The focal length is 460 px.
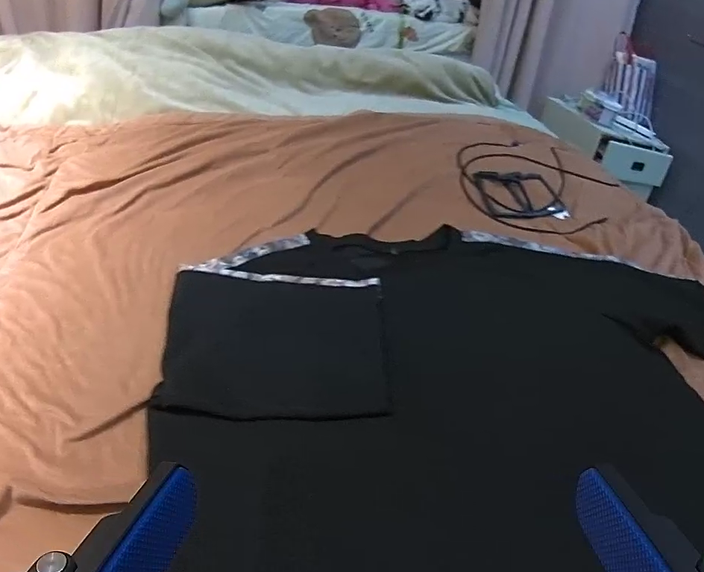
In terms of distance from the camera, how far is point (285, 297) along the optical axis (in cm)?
48.9

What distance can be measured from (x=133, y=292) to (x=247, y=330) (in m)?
0.155

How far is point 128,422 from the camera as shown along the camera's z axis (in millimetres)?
352

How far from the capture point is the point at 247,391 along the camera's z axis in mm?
387

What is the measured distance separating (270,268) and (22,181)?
510 millimetres

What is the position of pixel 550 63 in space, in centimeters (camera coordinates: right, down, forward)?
(73.3, -87.0, 150.4)

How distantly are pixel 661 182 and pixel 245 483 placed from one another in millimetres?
1808

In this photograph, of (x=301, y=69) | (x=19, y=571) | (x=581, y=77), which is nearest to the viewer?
(x=19, y=571)

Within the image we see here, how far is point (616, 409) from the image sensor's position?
398 mm

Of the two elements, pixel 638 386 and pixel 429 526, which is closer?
pixel 429 526

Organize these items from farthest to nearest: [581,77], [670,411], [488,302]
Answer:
[581,77]
[488,302]
[670,411]

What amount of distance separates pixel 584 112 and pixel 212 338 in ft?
5.197

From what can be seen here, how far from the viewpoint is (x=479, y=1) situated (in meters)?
1.515

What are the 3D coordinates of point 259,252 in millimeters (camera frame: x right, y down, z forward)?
(-111, -41, 552)

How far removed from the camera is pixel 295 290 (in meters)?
0.501

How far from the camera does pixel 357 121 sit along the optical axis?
0.860 metres

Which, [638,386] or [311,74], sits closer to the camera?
[638,386]

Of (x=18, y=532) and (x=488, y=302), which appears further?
(x=488, y=302)

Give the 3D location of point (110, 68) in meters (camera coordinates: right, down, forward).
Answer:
(-0.541, -0.496, 0.846)

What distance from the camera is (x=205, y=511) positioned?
29.6 centimetres

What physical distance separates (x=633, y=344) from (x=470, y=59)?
4.660 feet

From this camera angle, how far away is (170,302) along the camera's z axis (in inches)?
18.65

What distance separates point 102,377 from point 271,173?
418 millimetres
